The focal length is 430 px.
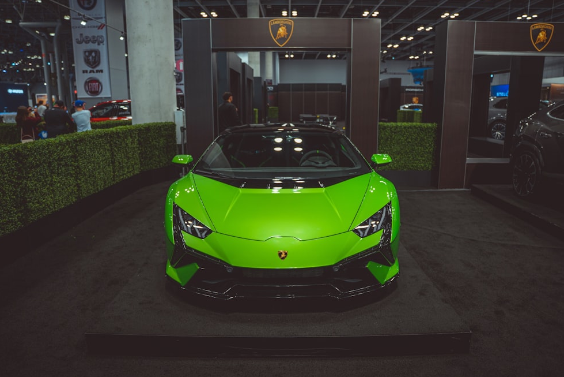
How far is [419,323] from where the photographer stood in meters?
2.95

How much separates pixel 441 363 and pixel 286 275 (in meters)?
1.14

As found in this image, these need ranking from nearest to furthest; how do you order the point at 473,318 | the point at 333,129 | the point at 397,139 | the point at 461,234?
the point at 473,318
the point at 333,129
the point at 461,234
the point at 397,139

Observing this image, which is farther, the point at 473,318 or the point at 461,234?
the point at 461,234

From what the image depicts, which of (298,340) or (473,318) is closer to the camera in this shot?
(298,340)

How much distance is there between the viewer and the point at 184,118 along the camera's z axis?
34.9ft

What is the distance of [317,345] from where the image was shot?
2.83 metres

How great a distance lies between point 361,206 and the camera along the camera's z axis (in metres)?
3.21

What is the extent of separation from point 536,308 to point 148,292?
10.3 feet

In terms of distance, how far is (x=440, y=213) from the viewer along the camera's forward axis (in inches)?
262

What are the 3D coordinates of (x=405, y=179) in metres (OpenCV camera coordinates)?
(2.55, -0.19, 8.88)

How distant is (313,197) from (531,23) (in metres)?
7.24

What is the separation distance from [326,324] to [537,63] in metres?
11.4

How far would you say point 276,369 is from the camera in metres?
2.71

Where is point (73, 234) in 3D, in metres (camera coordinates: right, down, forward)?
(-2.72, 0.59, 5.63)

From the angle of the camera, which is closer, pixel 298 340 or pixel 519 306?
pixel 298 340

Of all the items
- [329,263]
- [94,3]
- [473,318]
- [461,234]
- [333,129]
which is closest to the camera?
[329,263]

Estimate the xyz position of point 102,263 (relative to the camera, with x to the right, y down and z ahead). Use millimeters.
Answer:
(-1897, 793, 4580)

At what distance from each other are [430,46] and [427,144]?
33.1 meters

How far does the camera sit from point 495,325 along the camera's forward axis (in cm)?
323

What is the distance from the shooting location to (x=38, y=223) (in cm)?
510

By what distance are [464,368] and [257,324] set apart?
4.43 ft

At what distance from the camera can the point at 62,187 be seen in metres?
5.57
